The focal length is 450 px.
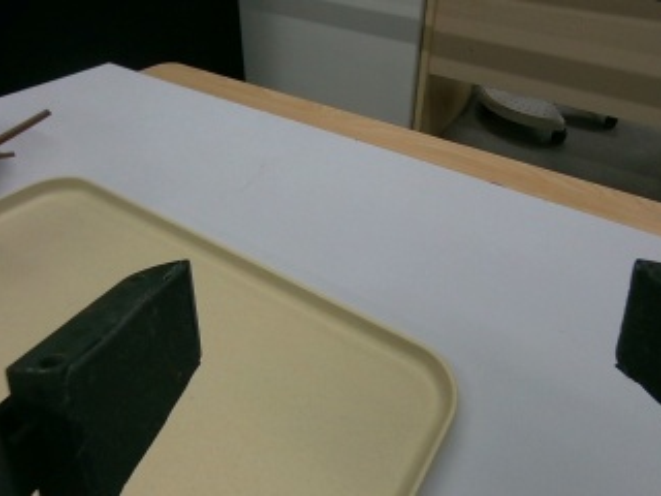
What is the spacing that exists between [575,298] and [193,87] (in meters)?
0.539

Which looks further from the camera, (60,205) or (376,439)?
(60,205)

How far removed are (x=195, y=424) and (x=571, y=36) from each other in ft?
4.272

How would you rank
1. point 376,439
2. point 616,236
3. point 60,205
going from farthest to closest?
point 60,205, point 616,236, point 376,439

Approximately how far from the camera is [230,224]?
36.2 centimetres

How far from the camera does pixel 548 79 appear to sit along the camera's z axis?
3.979 ft

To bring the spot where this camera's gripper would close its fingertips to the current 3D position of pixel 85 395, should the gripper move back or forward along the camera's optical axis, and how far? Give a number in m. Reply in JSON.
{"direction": "back", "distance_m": 0.050}

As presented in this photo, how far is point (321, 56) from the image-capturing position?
1.528 meters

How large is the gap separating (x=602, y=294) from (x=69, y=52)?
1.165 m

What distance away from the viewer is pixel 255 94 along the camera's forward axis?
23.79 inches

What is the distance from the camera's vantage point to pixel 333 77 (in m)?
1.550

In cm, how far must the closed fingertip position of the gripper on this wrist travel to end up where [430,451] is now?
13.6

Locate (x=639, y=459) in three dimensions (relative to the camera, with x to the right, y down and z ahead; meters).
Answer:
(0.155, 0.107, 0.212)

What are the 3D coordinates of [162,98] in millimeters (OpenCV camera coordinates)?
(-199, -179, 551)

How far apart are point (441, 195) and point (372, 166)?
7.5cm

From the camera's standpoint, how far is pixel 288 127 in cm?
49.3

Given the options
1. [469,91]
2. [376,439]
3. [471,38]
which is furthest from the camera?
[469,91]

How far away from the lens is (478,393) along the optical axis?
243 millimetres

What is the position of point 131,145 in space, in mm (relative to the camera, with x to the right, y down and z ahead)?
(-196, -102, 462)

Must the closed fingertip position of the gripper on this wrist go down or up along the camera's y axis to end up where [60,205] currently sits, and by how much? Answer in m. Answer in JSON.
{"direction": "up", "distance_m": 0.041}

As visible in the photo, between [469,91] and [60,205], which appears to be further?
[469,91]

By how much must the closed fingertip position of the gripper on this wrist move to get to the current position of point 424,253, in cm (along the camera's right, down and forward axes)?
(5.3, -0.3, 22.2)

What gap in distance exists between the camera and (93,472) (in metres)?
0.063

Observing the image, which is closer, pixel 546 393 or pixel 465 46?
pixel 546 393

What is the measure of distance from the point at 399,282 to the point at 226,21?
48.89 inches

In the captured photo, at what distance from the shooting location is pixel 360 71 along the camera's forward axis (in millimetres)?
1486

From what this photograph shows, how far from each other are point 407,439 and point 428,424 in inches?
0.55
